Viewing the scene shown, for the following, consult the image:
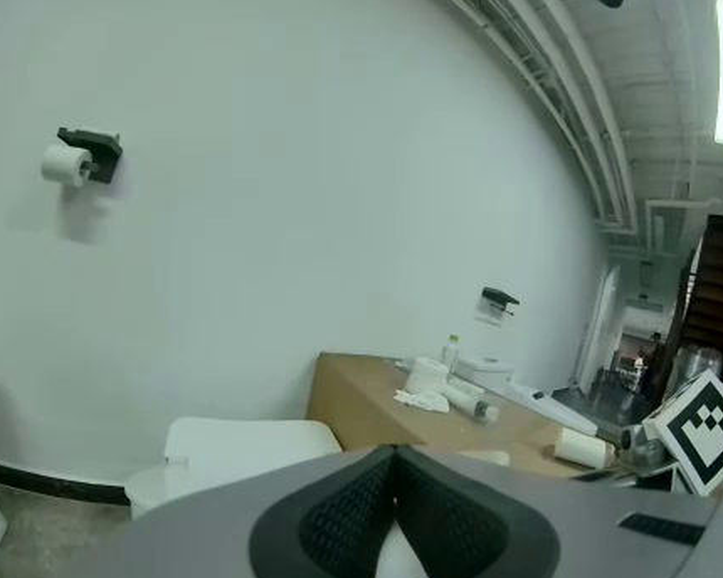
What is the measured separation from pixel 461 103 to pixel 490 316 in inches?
44.88

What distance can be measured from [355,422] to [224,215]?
2.141 feet

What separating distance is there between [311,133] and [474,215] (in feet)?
2.730

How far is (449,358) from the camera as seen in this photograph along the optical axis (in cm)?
79.7

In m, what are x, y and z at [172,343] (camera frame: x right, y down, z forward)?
(-0.537, 0.139, 0.628)

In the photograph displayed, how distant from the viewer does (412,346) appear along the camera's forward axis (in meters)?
1.069

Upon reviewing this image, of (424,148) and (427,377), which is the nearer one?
(427,377)

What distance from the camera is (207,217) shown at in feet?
2.131

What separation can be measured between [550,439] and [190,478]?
2.641 feet

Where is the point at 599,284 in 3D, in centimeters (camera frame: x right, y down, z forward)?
(331.7, -15.8, 271.9)

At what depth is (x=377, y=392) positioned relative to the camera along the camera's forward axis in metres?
0.609

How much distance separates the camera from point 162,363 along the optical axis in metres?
0.615

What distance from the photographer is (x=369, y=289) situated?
3.044ft

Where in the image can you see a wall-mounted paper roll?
[68,162]

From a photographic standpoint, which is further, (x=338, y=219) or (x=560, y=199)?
(x=560, y=199)

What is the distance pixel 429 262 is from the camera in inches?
41.71

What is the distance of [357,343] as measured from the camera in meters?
0.926

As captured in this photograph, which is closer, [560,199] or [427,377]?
[427,377]
